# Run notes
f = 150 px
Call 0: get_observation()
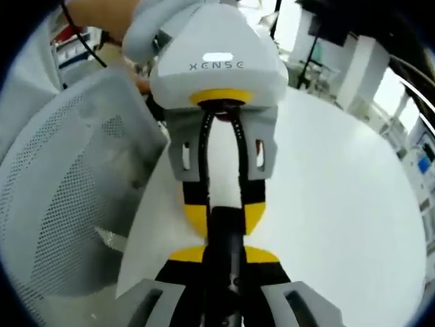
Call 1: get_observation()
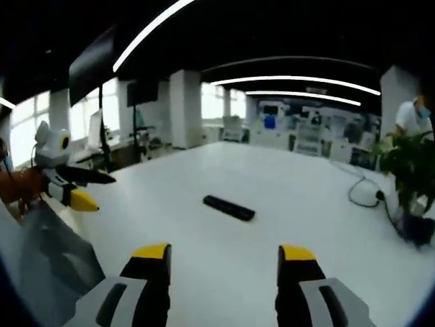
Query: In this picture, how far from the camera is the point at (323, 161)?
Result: About 31.3 in
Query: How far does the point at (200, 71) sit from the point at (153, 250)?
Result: About 195.3 in
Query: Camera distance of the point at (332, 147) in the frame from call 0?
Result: About 11.8 in
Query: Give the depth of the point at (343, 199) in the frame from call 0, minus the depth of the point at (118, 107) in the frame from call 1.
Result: -117.0 in
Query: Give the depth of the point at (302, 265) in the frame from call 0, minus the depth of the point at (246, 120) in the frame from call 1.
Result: -185.8 in
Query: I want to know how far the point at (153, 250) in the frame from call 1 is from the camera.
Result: About 3.4 in
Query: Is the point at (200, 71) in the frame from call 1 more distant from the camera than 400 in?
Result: Nope
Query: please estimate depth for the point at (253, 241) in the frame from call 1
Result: About 10.9 in
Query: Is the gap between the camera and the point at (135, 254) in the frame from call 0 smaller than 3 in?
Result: Nope
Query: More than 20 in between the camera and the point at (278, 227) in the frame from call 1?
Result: Nope
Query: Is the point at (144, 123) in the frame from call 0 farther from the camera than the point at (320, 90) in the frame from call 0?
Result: Nope
